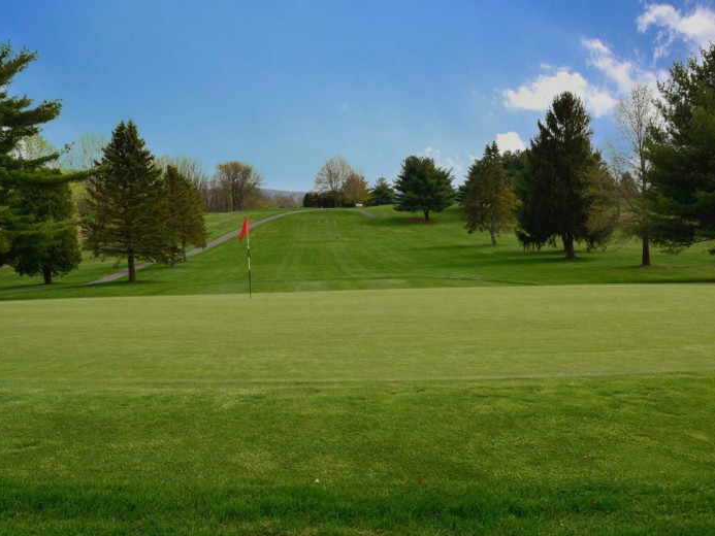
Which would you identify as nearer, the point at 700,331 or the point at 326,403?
the point at 326,403

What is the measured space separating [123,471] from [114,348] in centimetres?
569

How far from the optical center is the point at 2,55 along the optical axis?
3030 cm

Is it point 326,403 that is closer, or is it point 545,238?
point 326,403

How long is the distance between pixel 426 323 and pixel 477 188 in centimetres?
4929

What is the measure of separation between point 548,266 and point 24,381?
4010 cm

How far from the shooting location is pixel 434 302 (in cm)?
1623

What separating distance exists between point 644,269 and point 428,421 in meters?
38.6

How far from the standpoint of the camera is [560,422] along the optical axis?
183 inches

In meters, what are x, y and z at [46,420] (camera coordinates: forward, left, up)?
(4.92, 2.93, -1.44)

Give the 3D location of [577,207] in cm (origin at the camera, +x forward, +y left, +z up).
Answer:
(4525, -1918, 527)

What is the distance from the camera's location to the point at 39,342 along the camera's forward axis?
31.9 ft

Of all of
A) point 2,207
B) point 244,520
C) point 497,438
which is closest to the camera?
point 244,520

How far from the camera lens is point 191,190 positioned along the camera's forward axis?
5243 cm

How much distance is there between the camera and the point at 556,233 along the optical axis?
46.7 m

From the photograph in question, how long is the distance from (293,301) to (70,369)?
416 inches

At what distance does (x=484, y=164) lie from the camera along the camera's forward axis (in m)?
58.0

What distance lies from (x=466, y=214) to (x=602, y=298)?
45297 millimetres

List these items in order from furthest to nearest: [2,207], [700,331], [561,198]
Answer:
[561,198] > [2,207] > [700,331]

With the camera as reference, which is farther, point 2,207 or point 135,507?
point 2,207

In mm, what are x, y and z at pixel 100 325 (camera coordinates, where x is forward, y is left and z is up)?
(12105, 5975, -1333)

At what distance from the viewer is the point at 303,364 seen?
7366 mm

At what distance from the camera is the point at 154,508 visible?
3.37 m
